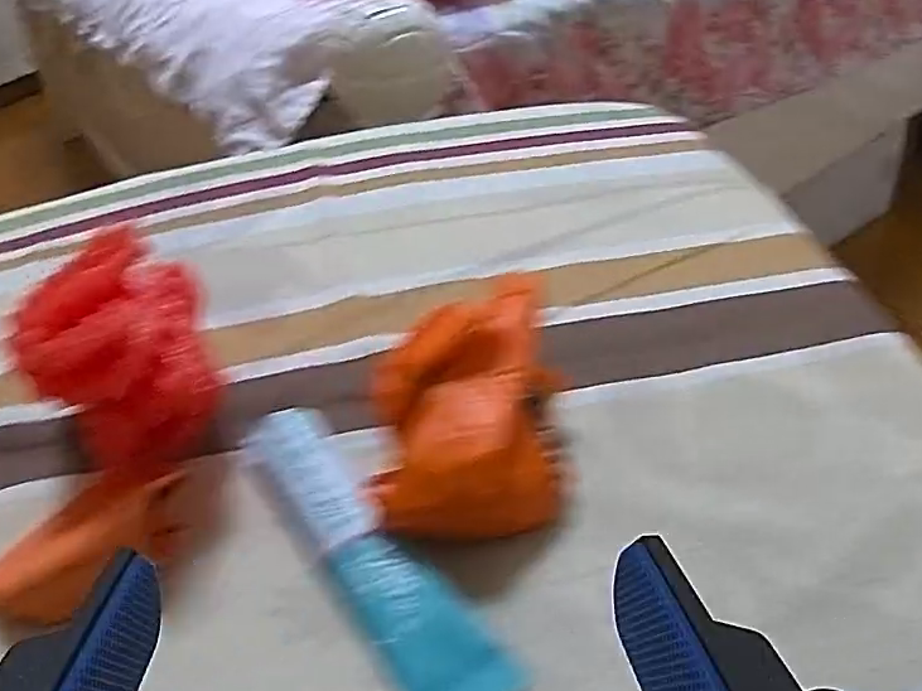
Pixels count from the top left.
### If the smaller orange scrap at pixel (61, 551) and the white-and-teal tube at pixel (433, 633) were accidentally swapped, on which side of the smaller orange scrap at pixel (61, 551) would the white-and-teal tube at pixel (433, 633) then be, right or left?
left

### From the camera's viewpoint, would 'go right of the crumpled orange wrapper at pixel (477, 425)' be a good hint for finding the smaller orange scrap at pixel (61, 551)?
no

